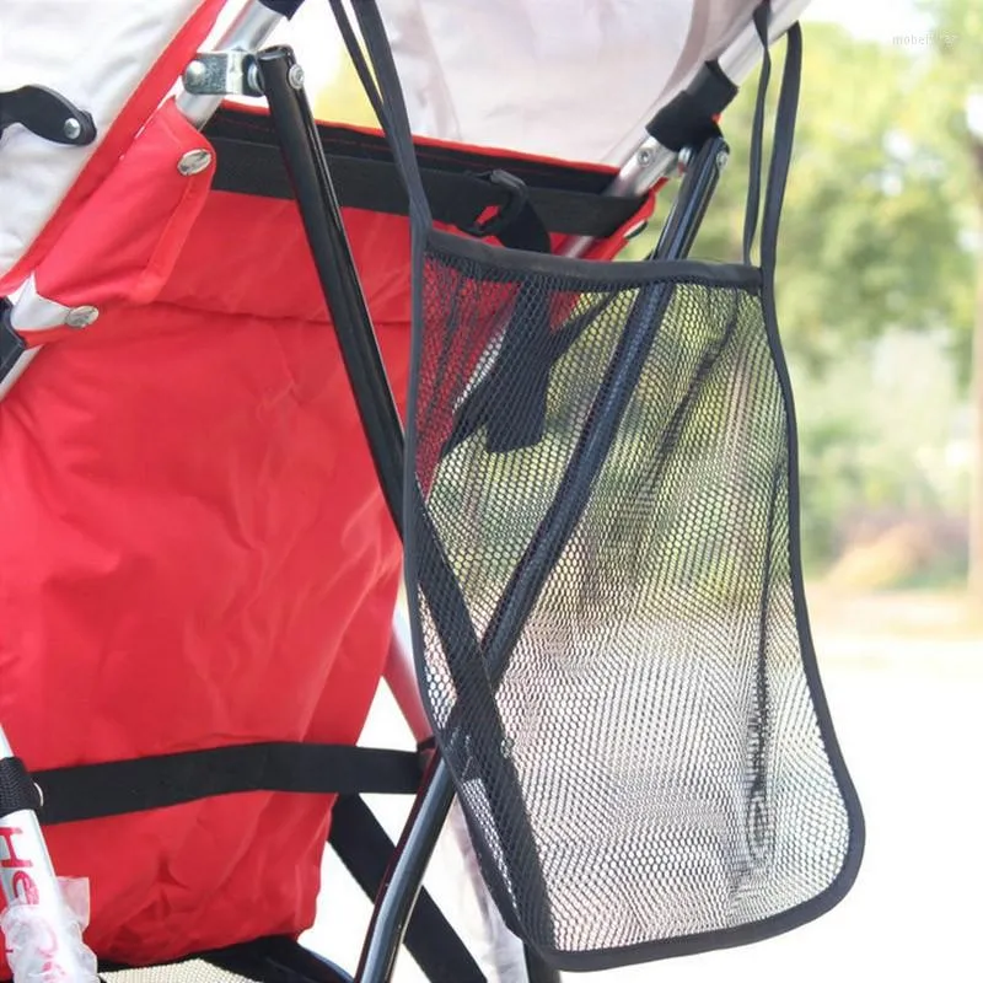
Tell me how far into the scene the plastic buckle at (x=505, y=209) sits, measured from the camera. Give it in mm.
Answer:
Estimated at 1516mm.
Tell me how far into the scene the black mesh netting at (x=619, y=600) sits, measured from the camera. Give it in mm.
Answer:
Estimated at 1423mm.
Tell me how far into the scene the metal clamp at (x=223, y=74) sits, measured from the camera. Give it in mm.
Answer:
Estimated at 1334mm.
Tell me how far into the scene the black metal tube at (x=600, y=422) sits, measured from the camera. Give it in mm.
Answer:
Estimated at 1415mm.
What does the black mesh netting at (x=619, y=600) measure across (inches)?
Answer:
About 7.8in.
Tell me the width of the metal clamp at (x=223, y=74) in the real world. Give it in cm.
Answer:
2.1cm wide.
